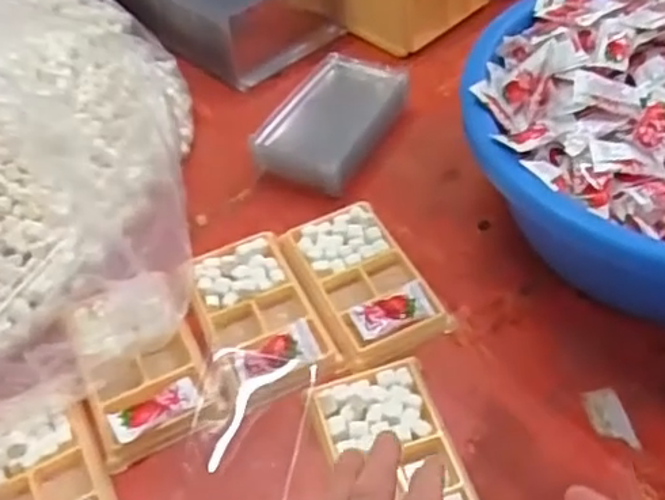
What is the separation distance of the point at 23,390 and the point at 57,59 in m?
0.293

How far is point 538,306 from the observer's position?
534 millimetres

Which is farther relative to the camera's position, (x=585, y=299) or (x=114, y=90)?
(x=114, y=90)

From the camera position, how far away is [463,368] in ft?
1.692

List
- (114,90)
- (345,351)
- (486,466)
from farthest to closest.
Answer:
1. (114,90)
2. (345,351)
3. (486,466)

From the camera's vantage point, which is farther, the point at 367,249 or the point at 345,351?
the point at 367,249

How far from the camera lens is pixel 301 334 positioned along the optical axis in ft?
1.721

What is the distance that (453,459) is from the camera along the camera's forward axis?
18.01 inches

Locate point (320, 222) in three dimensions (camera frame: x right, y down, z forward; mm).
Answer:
(-9, -22, 597)

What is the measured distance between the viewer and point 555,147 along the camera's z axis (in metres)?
0.496

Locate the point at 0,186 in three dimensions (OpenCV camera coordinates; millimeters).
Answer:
(-266, -51, 622)

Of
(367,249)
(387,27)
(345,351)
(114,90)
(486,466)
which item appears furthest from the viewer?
(387,27)

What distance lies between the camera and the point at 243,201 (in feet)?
2.133

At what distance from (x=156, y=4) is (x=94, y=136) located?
18.7cm

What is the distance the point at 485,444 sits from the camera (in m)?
0.479

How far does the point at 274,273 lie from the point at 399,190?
0.433 feet

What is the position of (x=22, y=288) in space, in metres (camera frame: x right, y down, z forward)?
(-0.226, 0.028, 0.568)

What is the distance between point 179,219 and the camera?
1.906 ft

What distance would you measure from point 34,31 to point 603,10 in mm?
483

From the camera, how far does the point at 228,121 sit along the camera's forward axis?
2.305 feet

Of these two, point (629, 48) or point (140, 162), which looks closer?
point (629, 48)

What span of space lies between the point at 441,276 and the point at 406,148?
0.467ft

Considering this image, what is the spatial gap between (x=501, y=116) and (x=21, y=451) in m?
0.374
